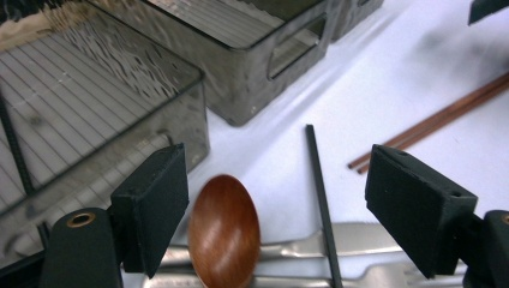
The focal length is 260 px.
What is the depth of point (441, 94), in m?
0.270
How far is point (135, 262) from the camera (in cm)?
6.8
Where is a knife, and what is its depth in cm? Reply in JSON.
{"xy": [335, 237], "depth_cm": 17.0}
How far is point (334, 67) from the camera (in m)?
0.281
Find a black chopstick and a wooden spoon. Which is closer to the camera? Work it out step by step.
Black chopstick: at (322, 192), depth: about 19.1 cm
Wooden spoon: at (222, 231), depth: about 15.7 cm
Depths: 15.7 < 19.1
Closer to the camera: wooden spoon
